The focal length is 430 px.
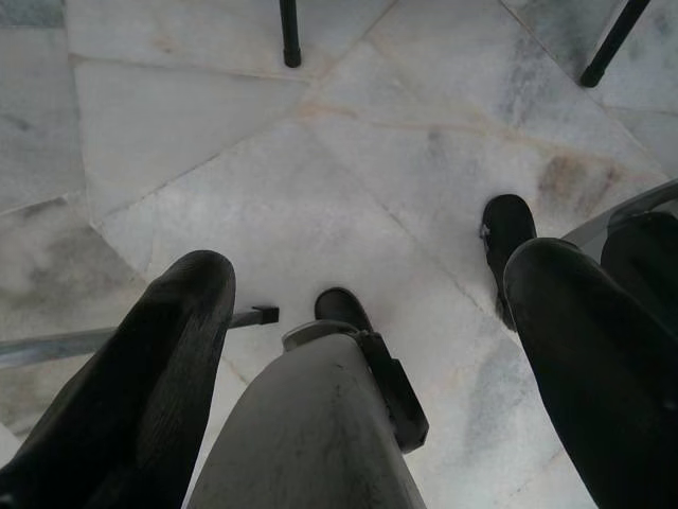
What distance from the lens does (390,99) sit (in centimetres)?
57.9

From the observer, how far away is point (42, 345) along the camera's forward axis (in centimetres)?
35.6

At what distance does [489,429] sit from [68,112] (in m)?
0.738

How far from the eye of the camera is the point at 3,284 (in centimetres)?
59.1

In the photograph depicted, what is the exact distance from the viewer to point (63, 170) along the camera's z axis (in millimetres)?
587

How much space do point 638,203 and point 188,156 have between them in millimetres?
521

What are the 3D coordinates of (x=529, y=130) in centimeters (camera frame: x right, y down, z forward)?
(26.2, -17.3, 57.9)

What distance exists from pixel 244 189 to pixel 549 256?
0.536 m

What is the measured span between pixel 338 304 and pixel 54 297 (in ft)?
1.319

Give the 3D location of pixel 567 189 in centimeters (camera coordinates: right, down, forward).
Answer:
(31.6, -9.3, 58.1)

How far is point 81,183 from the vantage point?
0.587 metres

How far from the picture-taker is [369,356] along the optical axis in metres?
0.239

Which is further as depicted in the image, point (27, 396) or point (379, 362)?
point (27, 396)

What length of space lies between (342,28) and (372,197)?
0.235 meters

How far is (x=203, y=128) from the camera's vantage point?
1.914ft

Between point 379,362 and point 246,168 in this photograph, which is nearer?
point 379,362

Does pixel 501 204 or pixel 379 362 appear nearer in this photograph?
pixel 379 362

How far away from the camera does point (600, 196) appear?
1.905 ft

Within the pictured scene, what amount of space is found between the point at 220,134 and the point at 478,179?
361 mm

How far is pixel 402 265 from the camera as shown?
58.8 centimetres

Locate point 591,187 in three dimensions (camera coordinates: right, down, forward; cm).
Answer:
(35.0, -9.6, 58.0)
